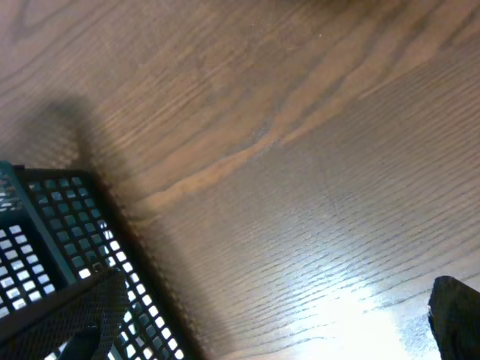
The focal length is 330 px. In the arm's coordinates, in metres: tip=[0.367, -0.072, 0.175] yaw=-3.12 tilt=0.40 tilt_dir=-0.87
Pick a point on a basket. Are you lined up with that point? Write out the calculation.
Basket: at (42, 231)
Spot straight below the gripper: (333, 194)
Error right in the image ≈ -0.217 m
Error up in the image ≈ -0.026 m
Image right, in the arm's axes = (cos(yaw), sin(yaw)) = (cos(-3.12), sin(-3.12)) = (-1.000, -0.022)
Image up, in the arm's axes = (-sin(yaw), cos(yaw)) = (0.022, -1.000)
Move = error right × image right + error up × image up = -0.217 × (-1.000, -0.022) + (-0.026) × (0.022, -1.000) = (0.216, 0.031) m
Goal = tip + move = (0.367, -0.072) + (0.216, 0.031) = (0.583, -0.041) m
Distance to move = √(0.216² + 0.031²) = 0.218 m
Lined up (within 0.02 m)? 0.218 ≥ 0.02, so no
